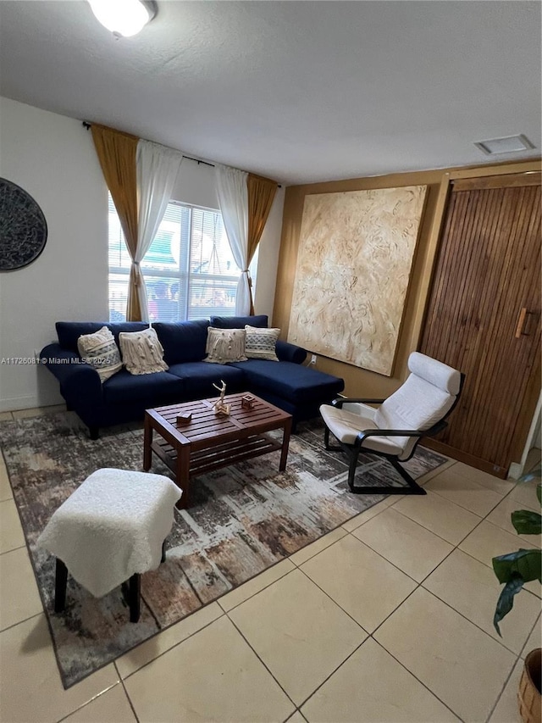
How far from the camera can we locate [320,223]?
14.1ft

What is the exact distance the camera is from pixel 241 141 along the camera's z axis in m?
3.18

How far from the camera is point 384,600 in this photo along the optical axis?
1775mm

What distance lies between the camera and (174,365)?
3.70 m

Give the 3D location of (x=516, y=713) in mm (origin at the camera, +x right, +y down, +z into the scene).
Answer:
(921, 1320, 1379)

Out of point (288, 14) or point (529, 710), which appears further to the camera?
point (288, 14)

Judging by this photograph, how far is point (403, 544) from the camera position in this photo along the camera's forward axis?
2.16 m

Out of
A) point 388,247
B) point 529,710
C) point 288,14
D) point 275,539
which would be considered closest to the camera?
point 529,710

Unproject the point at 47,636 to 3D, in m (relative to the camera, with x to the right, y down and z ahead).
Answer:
(-0.88, 1.08, 1.45)

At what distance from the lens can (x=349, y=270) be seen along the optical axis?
4039mm

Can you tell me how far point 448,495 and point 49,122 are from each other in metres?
4.33

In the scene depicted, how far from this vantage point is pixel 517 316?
2895 millimetres

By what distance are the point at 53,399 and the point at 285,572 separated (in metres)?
2.81

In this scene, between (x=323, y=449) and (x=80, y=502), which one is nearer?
(x=80, y=502)

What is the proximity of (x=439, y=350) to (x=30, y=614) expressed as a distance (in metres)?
3.38

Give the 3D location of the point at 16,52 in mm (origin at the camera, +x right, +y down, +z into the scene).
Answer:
(-1443, -1748, 2082)

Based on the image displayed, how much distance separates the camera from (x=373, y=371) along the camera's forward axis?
393cm

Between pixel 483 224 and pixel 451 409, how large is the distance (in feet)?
5.24

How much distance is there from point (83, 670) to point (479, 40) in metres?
2.97

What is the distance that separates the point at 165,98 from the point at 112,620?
2.99 m

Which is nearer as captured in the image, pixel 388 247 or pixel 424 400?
pixel 424 400

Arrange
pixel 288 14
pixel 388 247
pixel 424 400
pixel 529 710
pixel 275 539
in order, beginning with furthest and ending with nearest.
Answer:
pixel 388 247 → pixel 424 400 → pixel 275 539 → pixel 288 14 → pixel 529 710

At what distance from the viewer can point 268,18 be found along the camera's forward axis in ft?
5.17
